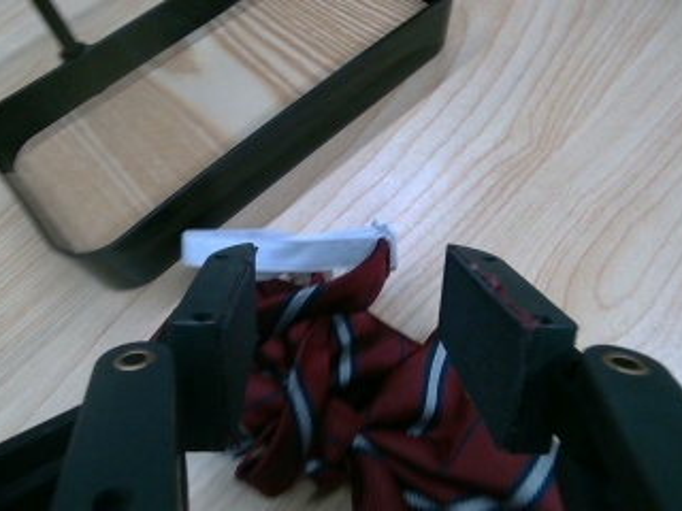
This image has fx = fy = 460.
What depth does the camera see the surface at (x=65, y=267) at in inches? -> Depth: 7.0 inches.
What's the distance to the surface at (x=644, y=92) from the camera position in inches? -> Estimated at 8.0 inches.
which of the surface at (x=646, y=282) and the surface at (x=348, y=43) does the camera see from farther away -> The surface at (x=348, y=43), by depth.
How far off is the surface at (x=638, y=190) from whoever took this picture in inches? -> Maybe 7.1 inches.
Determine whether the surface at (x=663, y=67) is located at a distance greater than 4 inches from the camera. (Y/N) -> Y.
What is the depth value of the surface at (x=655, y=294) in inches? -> 6.3 inches or so.
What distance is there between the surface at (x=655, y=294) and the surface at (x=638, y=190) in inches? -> My estimate is 1.7 inches.
